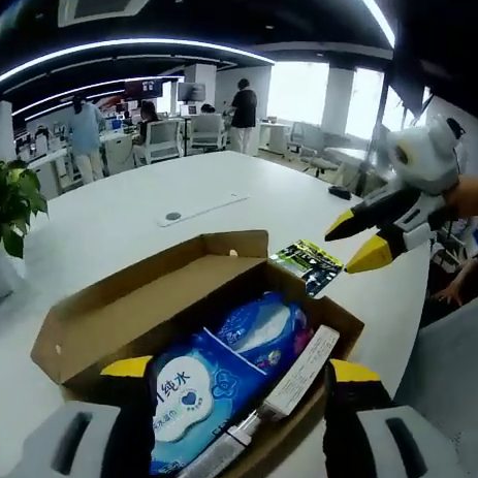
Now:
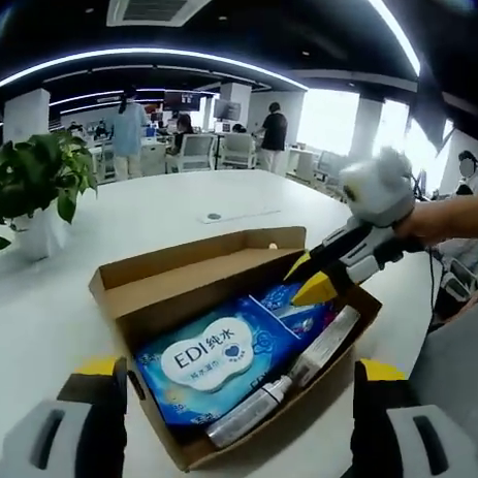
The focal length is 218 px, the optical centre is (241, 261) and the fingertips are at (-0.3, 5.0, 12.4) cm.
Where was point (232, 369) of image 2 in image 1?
[192, 418]
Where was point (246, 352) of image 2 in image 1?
[204, 399]
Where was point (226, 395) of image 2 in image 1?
[189, 444]
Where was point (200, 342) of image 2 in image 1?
[156, 389]
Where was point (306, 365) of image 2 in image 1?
[271, 411]
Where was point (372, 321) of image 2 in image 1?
[353, 343]
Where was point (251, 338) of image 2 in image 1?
[209, 380]
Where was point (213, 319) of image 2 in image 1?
[165, 361]
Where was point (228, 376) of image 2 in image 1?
[188, 425]
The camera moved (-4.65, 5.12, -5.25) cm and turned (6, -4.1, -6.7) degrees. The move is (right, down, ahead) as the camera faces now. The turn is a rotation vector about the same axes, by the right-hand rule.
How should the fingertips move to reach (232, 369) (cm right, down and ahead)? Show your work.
Same point in image 1: (192, 418)
Lens distortion: too large to triangulate
Depth: about 20.7 cm
Right of the camera: about -0.9 cm
Down from the camera: about 11.2 cm
From the fingertips = (right, down, depth) - fingertips = (-0.9, 11.2, 20.7) - (-0.3, 5.0, 12.4) = (-0.6, 6.2, 8.3) cm
Would closing now pinch that exact spot? no
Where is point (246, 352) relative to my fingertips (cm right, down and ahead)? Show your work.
Same point in image 1: (204, 399)
Lens distortion: too large to triangulate
Depth: about 22.4 cm
Right of the camera: about 0.6 cm
Down from the camera: about 10.0 cm
From the fingertips = (right, down, depth) - fingertips = (0.6, 10.0, 22.4) - (-0.3, 5.0, 12.4) = (0.9, 5.0, 10.0) cm
Would closing now pinch that exact spot? no
